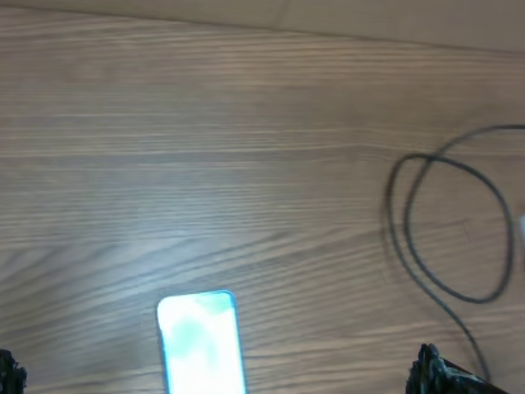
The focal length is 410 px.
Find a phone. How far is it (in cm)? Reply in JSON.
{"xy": [204, 373], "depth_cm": 39.4}
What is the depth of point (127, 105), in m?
0.436
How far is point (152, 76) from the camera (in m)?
0.452
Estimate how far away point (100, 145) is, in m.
0.419
